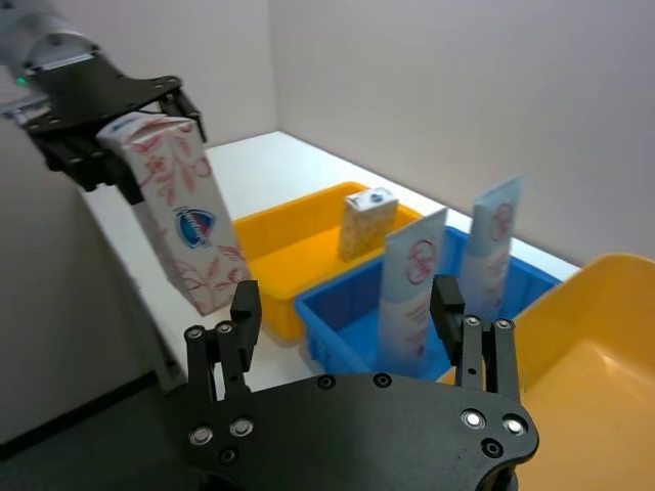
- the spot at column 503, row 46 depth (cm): 53.6
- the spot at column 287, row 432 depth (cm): 10.2
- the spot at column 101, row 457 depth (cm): 103.8
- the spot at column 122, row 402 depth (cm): 116.7
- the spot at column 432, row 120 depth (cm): 66.4
